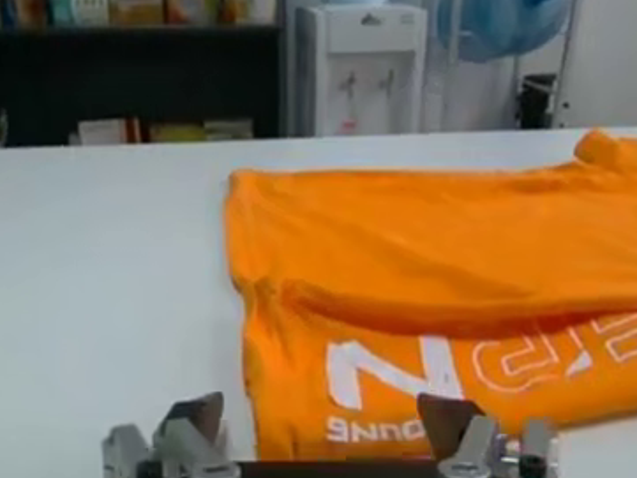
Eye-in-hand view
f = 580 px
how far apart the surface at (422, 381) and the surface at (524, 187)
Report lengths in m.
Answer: Straight line: 0.28 m.
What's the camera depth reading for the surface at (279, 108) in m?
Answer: I'd estimate 1.82 m.
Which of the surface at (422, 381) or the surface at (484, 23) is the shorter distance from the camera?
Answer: I'd say the surface at (422, 381).
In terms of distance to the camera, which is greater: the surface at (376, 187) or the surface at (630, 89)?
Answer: I think the surface at (630, 89).
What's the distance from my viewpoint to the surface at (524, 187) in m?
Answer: The surface at (524, 187) sits about 0.48 m away.
